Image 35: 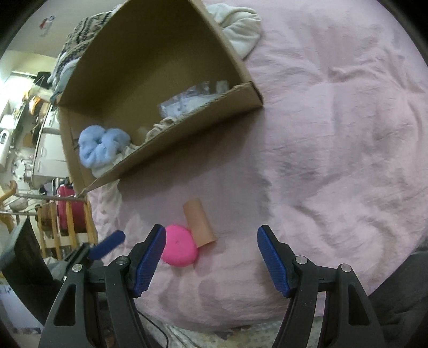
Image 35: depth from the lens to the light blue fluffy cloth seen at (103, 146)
20.7 centimetres
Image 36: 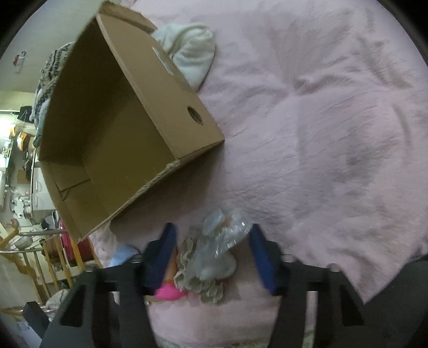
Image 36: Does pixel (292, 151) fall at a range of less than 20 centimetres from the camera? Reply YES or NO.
YES
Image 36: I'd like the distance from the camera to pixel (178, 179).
18.3 centimetres
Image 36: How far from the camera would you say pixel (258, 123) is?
14.4 centimetres
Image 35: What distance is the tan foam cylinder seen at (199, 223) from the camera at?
16.5 centimetres
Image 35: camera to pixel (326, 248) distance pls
9.8 centimetres
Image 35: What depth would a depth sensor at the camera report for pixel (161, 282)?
19.0 centimetres
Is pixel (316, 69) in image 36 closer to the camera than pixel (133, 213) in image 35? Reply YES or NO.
YES
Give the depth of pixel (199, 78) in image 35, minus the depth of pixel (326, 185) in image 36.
7.1 centimetres
